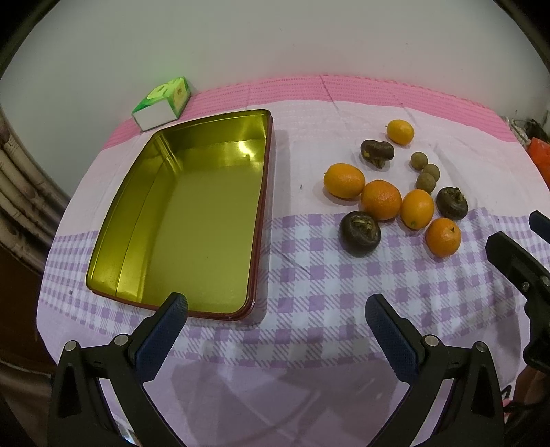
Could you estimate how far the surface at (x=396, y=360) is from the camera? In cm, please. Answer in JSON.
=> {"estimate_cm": 6.6}
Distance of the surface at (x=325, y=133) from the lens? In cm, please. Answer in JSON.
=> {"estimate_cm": 26.7}
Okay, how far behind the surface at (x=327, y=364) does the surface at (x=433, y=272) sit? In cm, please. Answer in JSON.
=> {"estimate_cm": 2.2}
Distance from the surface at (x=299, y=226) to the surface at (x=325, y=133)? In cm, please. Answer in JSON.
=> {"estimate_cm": 15.6}
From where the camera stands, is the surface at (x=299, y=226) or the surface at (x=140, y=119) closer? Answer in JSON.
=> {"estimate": "surface at (x=299, y=226)"}
